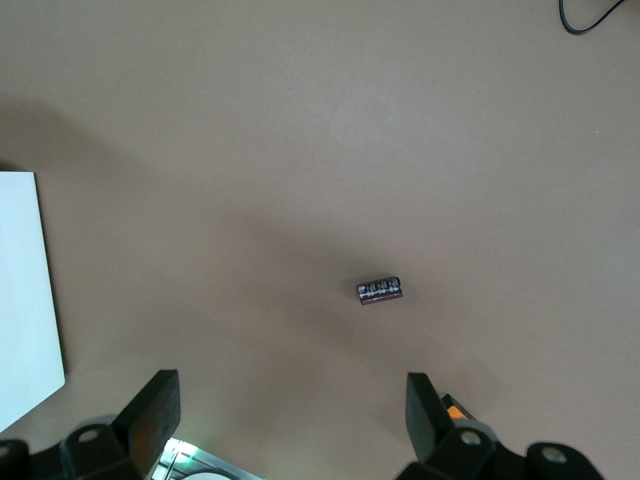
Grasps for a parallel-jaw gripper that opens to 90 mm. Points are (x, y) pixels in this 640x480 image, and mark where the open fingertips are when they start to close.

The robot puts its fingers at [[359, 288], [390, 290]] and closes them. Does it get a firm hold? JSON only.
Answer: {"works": false, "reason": "finger_hits_object"}

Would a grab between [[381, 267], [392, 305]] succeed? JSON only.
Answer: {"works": true}

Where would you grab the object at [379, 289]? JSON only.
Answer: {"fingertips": [[375, 273], [382, 304]]}

